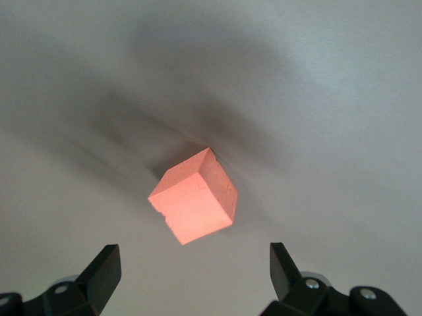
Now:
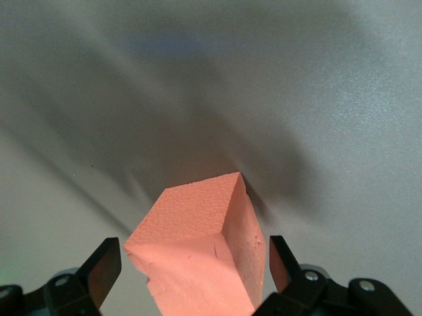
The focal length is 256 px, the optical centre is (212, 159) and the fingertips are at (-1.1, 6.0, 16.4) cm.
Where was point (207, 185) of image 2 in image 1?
[191, 159]
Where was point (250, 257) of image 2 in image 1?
[223, 193]
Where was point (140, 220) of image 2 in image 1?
[155, 187]
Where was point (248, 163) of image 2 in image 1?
[214, 141]
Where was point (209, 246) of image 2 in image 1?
[194, 182]
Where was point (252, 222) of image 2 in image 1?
[223, 176]
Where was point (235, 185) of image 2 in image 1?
[206, 153]
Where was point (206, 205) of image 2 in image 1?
[190, 166]
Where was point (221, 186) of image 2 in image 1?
[198, 156]
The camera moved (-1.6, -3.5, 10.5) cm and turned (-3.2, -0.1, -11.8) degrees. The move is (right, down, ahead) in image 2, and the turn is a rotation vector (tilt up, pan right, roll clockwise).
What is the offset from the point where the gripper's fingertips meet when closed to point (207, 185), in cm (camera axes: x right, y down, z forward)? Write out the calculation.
In image 1: (191, 159)
Lens distortion: small
Corrected for the turn = (191, 159) rotated by (3.2, 0.1, 11.8) degrees = (193, 141)
Shift in y = 141 - 185 = -44 px
Pixels from centre = 141 - 159 = -18 px
Depth = (focal length * move down - pixels from centre * move ahead) / shift = (256 * (-3.5) - (-18) * 10.5) / (-44) = (-896 - (-189)) / (-44) = -707 / (-44) = 16.1 cm
Right of the camera = (x - centre x) * depth / focal length = (207 - 212) * 16.1 / 256 = -0.3 cm
Down from the camera = (y - centre y) * depth / focal length = (185 - 159) * 16.1 / 256 = 1.6 cm
From the fingertips = (right, down, depth) - fingertips = (-0.3, 1.6, 16.1) - (-1.1, 6.0, 16.4) = (0.8, -4.4, -0.3) cm
Would closing now pinch that exact spot? no
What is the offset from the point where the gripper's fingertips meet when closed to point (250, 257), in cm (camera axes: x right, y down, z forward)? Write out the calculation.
In image 1: (223, 193)
Lens distortion: small
Corrected for the turn = (223, 193) rotated by (3.2, 0.1, 11.8) degrees = (218, 180)
Shift in y = 180 - 257 = -77 px
Pixels from centre = 180 - 159 = 21 px
Depth = (focal length * move down - pixels from centre * move ahead) / shift = (256 * (-3.5) - 21 * 10.5) / (-77) = (-896 - 220.5) / (-77) = -1116.5 / (-77) = 14.5 cm
Right of the camera = (x - centre x) * depth / focal length = (250 - 212) * 14.5 / 256 = 2.2 cm
Down from the camera = (y - centre y) * depth / focal length = (257 - 159) * 14.5 / 256 = 5.6 cm
From the fingertips = (right, down, depth) - fingertips = (2.2, 5.6, 14.5) - (-1.1, 6.0, 16.4) = (3.3, -0.4, -1.9) cm
Would closing now pinch that exact spot? maybe
